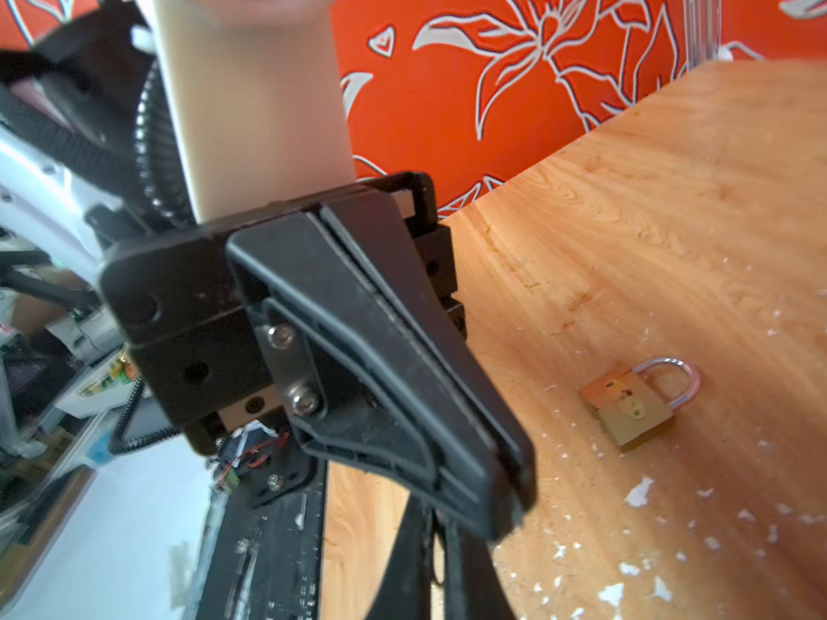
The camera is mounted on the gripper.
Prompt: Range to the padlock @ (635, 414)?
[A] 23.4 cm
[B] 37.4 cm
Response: A

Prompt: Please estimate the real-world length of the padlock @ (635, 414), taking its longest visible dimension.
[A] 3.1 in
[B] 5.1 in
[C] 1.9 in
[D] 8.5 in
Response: A

